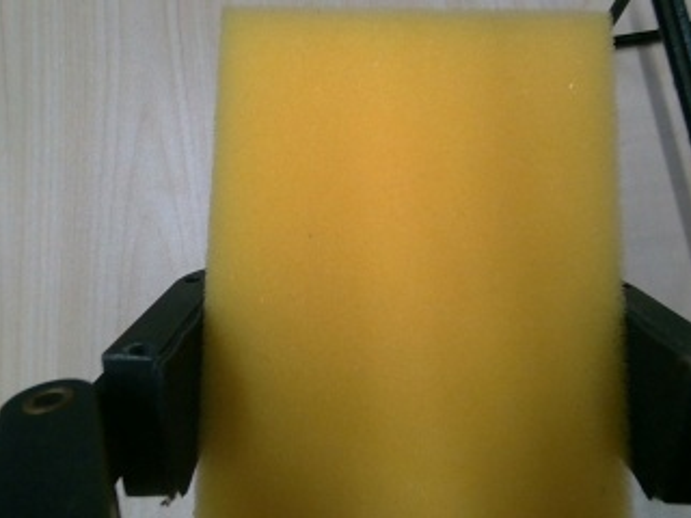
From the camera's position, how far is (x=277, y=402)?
0.071 m

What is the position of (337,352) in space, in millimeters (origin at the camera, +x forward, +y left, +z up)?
(71, 1, -14)

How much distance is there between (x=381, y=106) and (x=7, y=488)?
6.6cm

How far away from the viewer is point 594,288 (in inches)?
2.82

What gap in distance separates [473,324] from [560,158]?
29 millimetres

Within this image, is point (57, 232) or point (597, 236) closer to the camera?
point (597, 236)

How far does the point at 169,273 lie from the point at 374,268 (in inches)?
4.65

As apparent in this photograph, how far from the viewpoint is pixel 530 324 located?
7.0 centimetres

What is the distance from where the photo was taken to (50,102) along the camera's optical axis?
0.186 meters

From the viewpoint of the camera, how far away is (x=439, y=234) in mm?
71

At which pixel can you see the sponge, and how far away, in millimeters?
(413,268), 71 millimeters

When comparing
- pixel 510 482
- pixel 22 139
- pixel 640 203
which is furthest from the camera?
pixel 22 139

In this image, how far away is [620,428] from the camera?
0.072 meters

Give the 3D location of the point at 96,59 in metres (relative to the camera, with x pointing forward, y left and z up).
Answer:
(0.188, 0.100, 0.080)

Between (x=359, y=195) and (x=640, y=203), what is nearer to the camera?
(x=359, y=195)

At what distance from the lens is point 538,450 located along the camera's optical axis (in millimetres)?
69

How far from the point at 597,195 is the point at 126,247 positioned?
15.5 cm

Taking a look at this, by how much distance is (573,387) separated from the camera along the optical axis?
70 millimetres
